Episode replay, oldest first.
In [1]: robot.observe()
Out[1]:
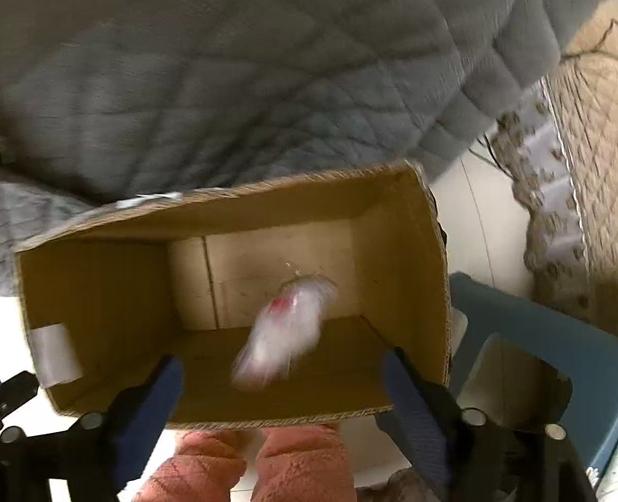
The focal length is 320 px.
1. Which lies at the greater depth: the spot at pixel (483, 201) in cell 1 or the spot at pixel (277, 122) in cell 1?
the spot at pixel (483, 201) in cell 1
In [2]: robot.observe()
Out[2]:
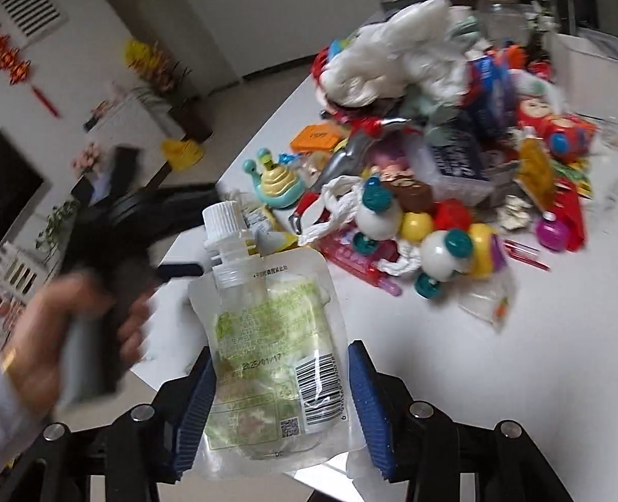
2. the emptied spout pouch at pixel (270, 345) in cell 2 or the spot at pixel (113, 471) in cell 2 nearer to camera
the spot at pixel (113, 471) in cell 2
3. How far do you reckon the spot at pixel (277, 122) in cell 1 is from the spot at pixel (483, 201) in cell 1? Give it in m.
approximately 0.552 metres
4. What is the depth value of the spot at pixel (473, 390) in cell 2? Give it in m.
approximately 0.195 metres
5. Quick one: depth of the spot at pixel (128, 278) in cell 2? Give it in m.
approximately 0.215 metres
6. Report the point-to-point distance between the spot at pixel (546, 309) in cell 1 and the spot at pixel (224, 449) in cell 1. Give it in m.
approximately 0.565 metres
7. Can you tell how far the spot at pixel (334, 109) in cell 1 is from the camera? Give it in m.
approximately 0.244 metres
